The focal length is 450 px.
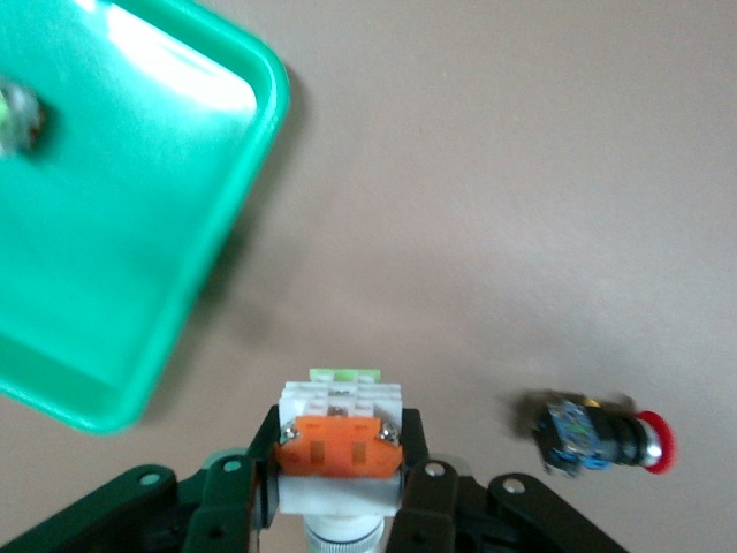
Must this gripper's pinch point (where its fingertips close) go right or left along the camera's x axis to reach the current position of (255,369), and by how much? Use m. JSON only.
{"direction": "left", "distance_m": 0.066}

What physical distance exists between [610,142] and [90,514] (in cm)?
29.4

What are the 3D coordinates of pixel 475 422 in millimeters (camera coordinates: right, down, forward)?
(70, 96, 303)

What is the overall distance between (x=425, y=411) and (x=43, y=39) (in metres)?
0.32

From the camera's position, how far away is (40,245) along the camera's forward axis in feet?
0.89

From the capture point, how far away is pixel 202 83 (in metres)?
0.25

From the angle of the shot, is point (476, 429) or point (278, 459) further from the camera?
point (476, 429)

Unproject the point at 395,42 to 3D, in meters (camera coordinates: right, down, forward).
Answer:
(0.013, -0.135, 0.249)

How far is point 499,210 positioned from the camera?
0.27 meters

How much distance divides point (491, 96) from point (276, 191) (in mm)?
137

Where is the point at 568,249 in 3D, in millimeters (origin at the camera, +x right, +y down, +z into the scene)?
(122, -20, 277)

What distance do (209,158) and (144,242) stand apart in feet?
0.22

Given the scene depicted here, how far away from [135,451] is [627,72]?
0.39 m

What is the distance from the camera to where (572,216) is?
0.892 ft

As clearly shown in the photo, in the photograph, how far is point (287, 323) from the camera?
0.937ft

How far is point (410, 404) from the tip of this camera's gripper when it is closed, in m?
0.14

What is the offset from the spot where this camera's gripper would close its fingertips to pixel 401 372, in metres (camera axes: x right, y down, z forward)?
(0.029, -0.002, 0.130)

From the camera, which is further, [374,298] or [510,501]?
[374,298]

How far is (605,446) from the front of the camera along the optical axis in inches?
10.62

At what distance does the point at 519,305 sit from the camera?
28.5cm

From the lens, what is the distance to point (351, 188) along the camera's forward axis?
267mm

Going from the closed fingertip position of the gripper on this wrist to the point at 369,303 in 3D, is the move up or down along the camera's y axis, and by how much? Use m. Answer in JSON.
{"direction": "up", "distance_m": 0.048}

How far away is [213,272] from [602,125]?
250 millimetres

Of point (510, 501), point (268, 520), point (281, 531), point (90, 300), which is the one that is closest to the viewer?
point (510, 501)

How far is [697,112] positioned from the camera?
259 mm

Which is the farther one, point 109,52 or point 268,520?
point 109,52

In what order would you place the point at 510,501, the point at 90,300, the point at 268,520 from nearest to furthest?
1. the point at 510,501
2. the point at 268,520
3. the point at 90,300
